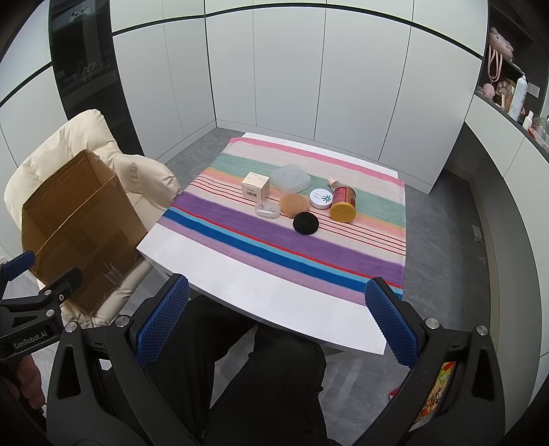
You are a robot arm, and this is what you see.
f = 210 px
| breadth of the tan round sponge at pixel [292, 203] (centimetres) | 6.6 |
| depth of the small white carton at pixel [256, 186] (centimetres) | 45.7 |
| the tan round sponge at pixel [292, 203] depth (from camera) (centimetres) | 47.3 |
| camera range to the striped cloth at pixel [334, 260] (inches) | 15.6 |
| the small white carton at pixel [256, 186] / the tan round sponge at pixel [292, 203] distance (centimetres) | 8.9 |
